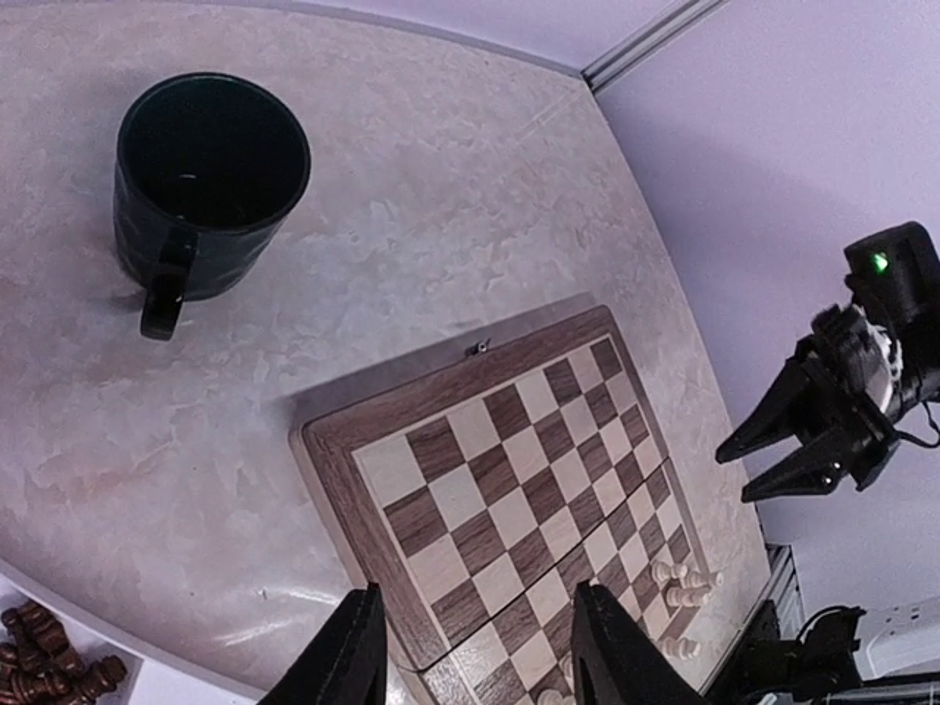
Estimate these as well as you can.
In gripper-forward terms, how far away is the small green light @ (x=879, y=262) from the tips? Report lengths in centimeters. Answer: 20.2 centimeters along the approach axis.
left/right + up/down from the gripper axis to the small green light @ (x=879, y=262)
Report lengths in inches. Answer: It's 10.6 inches right and 1.0 inches up.
